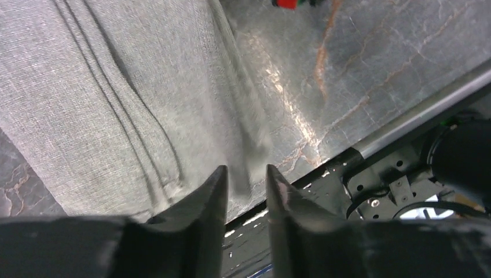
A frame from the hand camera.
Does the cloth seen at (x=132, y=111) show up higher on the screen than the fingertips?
yes

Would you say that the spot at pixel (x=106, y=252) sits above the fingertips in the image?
no

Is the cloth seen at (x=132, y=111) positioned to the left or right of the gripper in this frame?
left

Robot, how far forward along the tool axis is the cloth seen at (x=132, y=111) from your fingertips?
2.1 in

